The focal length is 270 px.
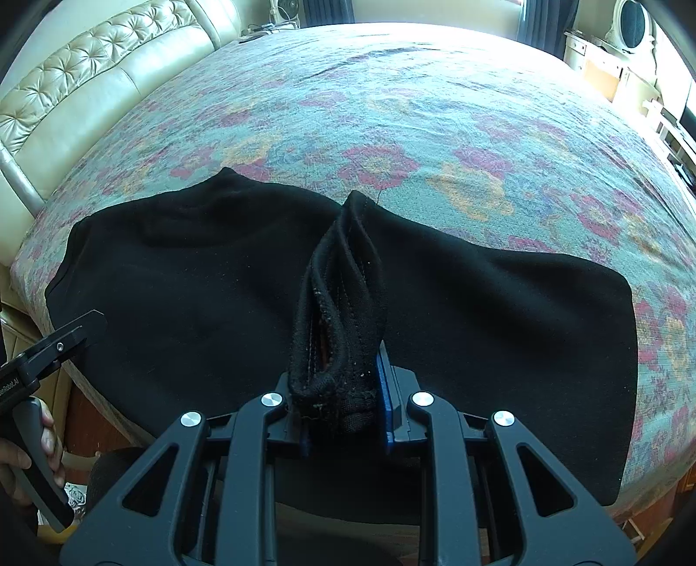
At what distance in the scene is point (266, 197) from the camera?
0.654 ft

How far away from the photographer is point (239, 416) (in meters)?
0.068

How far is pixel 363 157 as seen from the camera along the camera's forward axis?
25.2cm

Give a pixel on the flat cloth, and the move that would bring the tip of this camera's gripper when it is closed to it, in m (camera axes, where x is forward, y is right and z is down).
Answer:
(501, 331), offset (-0.012, 0.075, -0.012)

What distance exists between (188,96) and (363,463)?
2.869 ft

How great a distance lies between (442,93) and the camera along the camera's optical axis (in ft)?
1.091

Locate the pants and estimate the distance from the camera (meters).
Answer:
(339, 321), 0.096 meters

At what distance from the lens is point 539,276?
0.120 m

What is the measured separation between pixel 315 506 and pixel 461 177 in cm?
28.1

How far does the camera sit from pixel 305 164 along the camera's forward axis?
0.841ft

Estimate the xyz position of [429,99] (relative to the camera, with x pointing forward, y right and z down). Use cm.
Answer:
(31.9, 12.0, -27.3)

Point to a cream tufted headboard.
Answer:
(88,88)

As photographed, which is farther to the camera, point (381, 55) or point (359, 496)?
point (381, 55)

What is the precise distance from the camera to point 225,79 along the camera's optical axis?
0.527 meters

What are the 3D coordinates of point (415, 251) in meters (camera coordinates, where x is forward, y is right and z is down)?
(0.136, 0.035, -0.016)

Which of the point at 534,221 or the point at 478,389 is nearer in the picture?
the point at 478,389

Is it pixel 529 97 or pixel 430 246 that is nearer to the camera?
pixel 430 246

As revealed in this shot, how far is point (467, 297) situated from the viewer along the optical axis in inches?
4.89

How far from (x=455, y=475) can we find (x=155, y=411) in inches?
7.16
